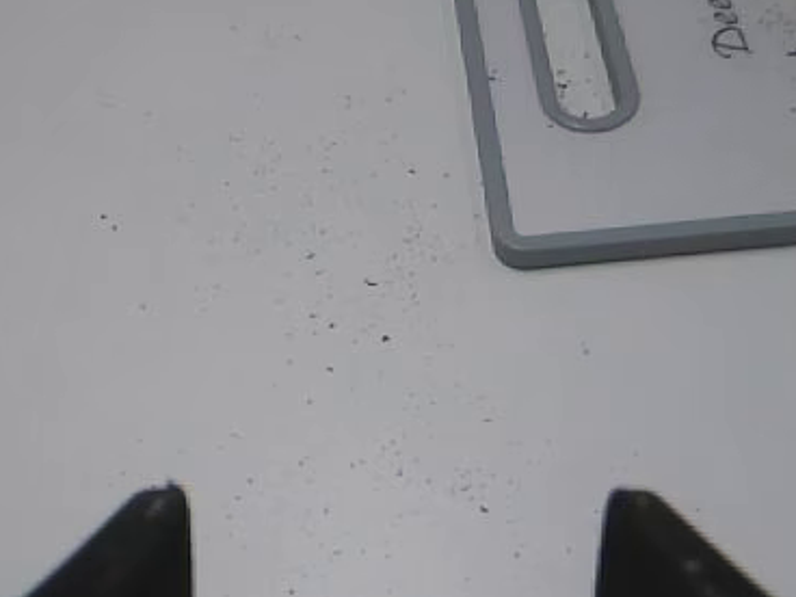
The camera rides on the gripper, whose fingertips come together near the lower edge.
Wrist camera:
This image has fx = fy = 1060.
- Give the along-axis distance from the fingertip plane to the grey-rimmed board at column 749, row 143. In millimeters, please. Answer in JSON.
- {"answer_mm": 310}
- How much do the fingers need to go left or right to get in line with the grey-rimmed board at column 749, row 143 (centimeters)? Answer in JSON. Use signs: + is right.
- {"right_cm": 14.3}
